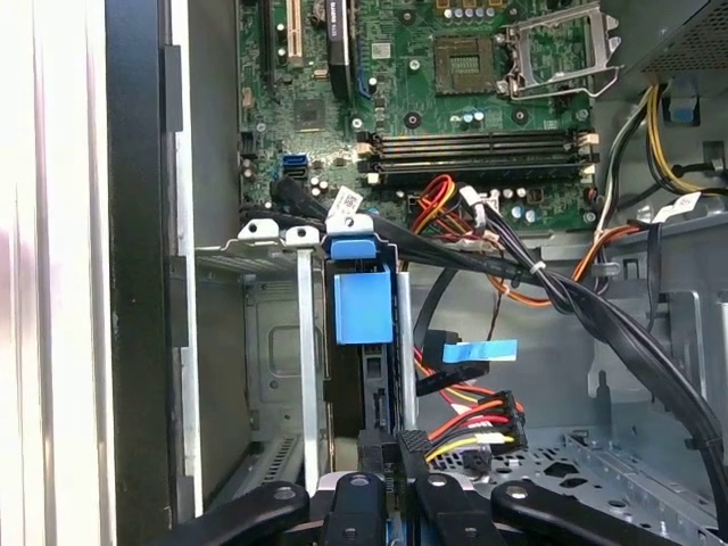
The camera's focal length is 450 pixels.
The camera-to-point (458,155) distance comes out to 30.1 cm.
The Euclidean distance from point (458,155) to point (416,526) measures 24.3 cm.
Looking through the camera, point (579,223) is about 30.9 cm away.
